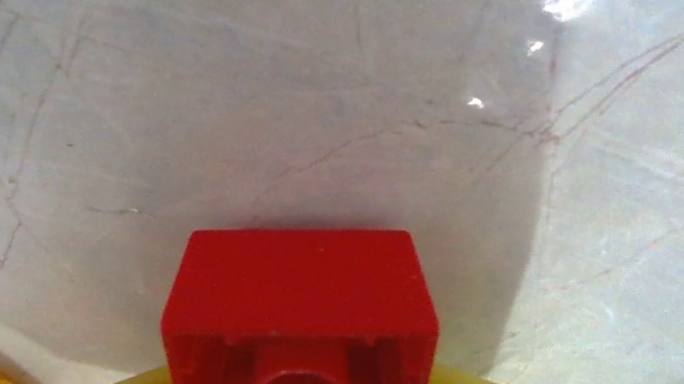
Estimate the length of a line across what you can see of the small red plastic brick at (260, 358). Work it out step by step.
True span ≈ 3.3 cm
Endpoints: (168, 358), (432, 358)
Apparent span = 432 − 168 = 264 px
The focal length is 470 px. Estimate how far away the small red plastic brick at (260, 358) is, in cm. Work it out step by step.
Depth = focal length × true span ÷ apparent span = 470 × 3.3 ÷ 264 = 5.9 cm
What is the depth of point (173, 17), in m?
0.058
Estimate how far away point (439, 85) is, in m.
0.061
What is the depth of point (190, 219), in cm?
7.4
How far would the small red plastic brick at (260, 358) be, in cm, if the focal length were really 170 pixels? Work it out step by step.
Depth = focal length × true span ÷ apparent span = 170 × 3.3 ÷ 264 = 2.1 cm
